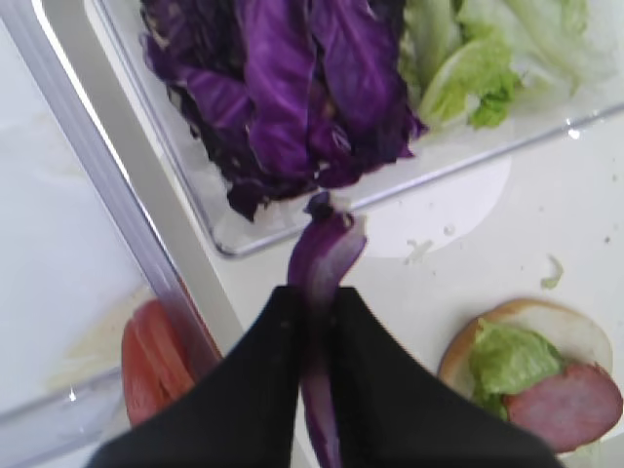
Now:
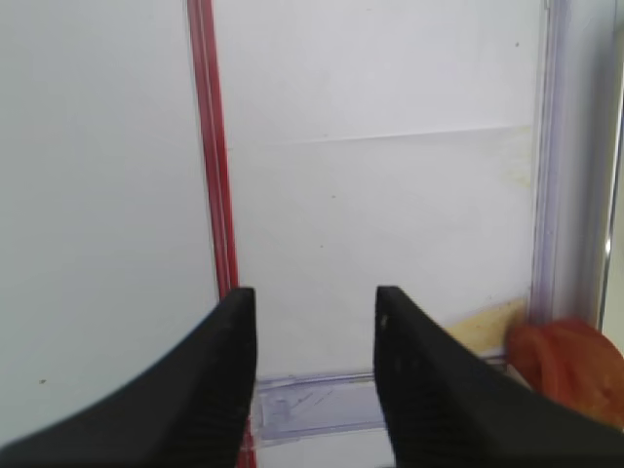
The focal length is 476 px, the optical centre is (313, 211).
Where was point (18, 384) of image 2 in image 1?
out of view
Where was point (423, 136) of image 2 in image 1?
out of view
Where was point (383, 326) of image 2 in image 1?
on the gripper
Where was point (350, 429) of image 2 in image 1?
out of view
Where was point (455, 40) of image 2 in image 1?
out of view
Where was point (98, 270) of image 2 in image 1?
out of view
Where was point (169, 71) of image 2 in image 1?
out of view
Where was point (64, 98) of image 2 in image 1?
out of view
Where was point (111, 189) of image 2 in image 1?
out of view
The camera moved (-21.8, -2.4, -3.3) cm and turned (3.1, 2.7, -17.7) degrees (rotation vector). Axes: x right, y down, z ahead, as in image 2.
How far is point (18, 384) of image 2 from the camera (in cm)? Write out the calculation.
Match in image 1: out of view, so can't triangulate
Depth ≈ 25.0 cm
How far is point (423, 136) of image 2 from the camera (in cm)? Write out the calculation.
Match in image 1: out of view, so can't triangulate
Depth ≈ 23.3 cm
